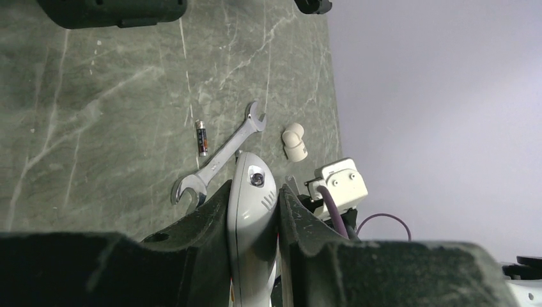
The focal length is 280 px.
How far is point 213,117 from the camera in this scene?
360 mm

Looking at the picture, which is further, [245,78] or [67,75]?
[245,78]

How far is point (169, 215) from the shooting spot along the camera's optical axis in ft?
0.945

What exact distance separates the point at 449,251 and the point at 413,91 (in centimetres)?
83.8

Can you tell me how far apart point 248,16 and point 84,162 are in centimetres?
35.2

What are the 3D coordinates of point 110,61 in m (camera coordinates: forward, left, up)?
(0.248, 0.145, 0.085)

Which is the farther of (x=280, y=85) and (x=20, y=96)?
(x=280, y=85)

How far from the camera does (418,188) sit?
772mm

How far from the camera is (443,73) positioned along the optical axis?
2.362ft

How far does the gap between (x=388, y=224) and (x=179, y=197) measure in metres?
0.715

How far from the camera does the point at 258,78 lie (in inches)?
18.23

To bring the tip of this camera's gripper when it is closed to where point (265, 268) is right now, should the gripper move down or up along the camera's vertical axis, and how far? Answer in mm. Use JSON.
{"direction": "down", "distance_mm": 31}

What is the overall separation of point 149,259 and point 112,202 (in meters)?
0.230

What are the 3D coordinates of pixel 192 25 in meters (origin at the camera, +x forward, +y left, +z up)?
(0.341, 0.097, 0.161)

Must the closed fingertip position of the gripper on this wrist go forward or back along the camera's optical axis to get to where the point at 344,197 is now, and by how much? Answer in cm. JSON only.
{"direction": "forward", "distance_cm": 13.8}

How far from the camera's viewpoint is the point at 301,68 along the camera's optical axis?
632 mm

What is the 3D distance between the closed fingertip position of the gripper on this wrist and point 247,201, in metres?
0.039

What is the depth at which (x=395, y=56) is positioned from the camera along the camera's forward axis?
775 millimetres

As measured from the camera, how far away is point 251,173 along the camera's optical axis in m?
0.121

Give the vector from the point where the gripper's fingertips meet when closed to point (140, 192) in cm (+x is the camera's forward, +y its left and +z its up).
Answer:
(11.2, 11.8, -1.8)

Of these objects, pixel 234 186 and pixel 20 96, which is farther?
pixel 20 96

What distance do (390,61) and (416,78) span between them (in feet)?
0.293

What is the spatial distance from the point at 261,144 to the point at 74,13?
0.368 m

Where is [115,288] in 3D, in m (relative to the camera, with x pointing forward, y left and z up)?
(0.036, 0.020, -0.018)

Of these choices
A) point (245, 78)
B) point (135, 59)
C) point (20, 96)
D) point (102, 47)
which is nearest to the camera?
point (20, 96)

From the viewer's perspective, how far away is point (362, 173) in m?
0.846

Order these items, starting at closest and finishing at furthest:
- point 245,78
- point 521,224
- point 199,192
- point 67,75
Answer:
point 67,75 < point 199,192 < point 245,78 < point 521,224
